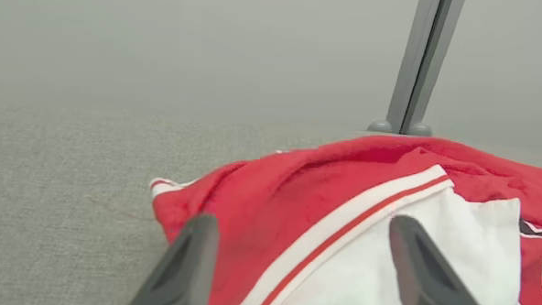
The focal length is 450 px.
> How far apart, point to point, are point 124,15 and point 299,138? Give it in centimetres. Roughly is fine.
39 centimetres.
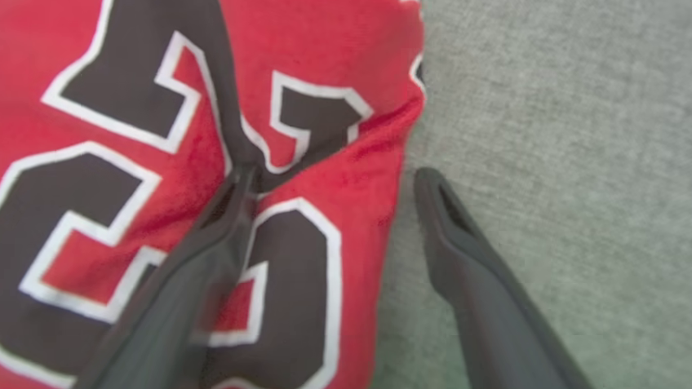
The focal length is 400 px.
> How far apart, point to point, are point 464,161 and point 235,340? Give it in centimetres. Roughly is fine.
6 centimetres.
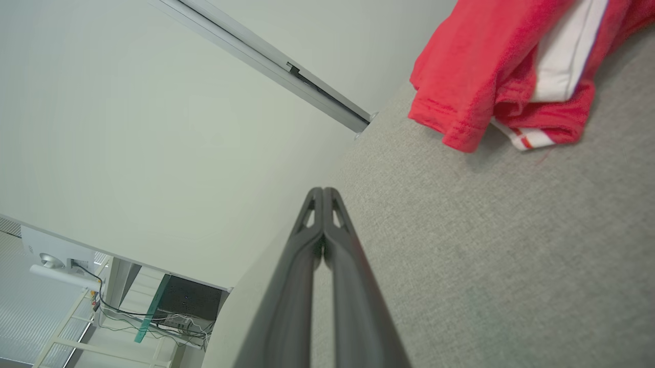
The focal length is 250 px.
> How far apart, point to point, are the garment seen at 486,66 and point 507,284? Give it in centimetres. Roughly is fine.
13 centimetres.
